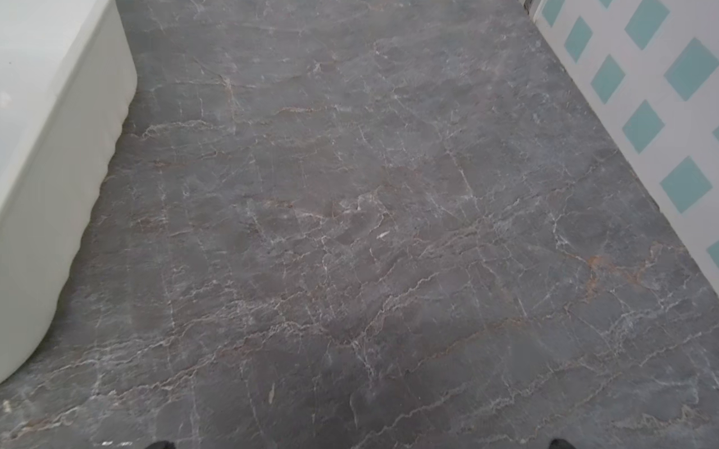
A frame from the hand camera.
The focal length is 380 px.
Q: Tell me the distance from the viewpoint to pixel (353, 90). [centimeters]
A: 29.3
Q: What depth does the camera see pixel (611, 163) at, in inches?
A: 11.0
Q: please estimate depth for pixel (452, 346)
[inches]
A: 7.4
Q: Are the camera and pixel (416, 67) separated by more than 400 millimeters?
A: No
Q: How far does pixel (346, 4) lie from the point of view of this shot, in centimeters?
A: 36.0
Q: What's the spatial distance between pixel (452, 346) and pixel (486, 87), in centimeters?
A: 21.1
